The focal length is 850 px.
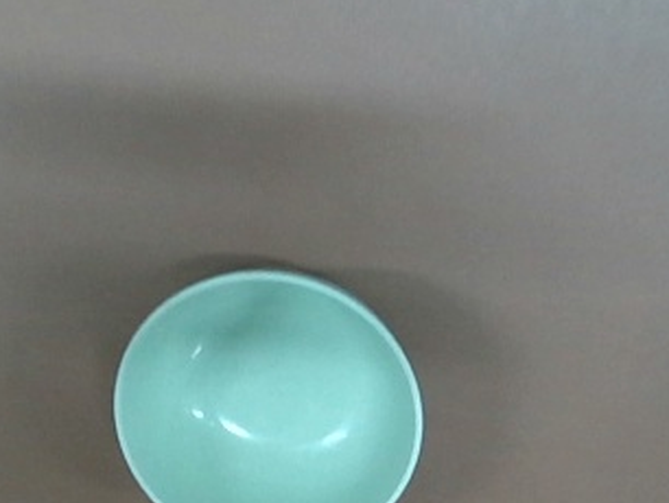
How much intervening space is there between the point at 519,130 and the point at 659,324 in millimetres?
112

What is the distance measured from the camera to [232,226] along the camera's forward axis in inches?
15.57

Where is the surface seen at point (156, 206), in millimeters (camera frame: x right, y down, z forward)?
(-83, -21, 396)

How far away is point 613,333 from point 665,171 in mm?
78

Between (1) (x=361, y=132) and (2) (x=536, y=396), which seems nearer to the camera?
(1) (x=361, y=132)

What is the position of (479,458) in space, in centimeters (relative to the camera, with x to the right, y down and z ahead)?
(7.2, 10.2, 41.4)

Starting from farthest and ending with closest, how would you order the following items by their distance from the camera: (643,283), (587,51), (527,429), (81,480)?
(81,480)
(527,429)
(643,283)
(587,51)

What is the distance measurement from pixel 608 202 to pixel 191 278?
196 mm

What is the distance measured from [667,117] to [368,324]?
0.527 ft

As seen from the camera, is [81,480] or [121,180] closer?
[121,180]

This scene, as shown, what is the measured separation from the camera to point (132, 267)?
406 millimetres

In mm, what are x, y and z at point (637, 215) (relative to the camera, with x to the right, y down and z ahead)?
(135, -16, 375)

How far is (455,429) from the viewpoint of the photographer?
412 mm

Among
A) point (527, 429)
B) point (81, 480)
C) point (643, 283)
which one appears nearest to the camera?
point (643, 283)

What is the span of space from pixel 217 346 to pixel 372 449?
0.089 meters

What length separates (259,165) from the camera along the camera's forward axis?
1.268ft

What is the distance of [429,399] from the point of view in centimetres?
41.0

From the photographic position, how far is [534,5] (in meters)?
0.357

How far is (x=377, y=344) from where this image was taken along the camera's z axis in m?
0.392

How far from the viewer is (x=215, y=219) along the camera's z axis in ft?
1.297

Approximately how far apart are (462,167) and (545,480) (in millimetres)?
162

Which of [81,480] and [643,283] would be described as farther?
[81,480]

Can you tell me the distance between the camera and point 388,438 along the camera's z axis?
1.298 ft
